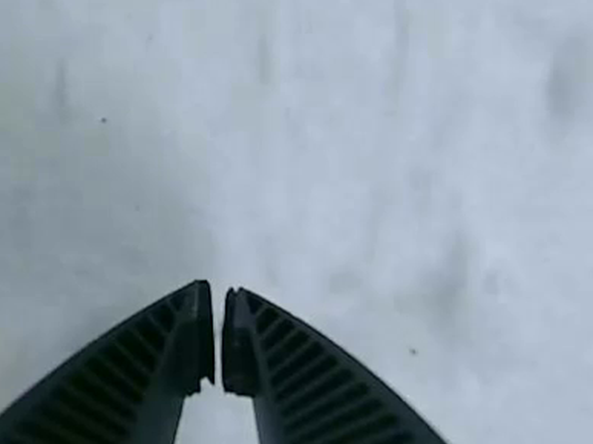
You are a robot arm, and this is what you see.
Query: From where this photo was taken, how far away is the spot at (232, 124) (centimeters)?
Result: 13.0 centimetres
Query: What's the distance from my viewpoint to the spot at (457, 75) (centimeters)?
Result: 13.5 centimetres
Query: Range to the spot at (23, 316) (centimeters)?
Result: 12.9 centimetres
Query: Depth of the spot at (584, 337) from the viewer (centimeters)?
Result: 14.8 centimetres
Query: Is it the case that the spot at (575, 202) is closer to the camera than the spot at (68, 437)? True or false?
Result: false
